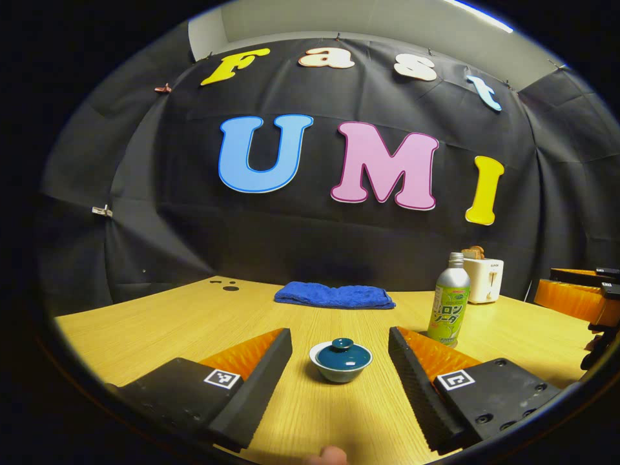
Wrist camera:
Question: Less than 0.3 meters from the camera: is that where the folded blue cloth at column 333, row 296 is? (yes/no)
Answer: no

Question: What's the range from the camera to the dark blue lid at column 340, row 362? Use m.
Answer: 0.183

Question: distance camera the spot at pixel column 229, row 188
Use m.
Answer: 0.680

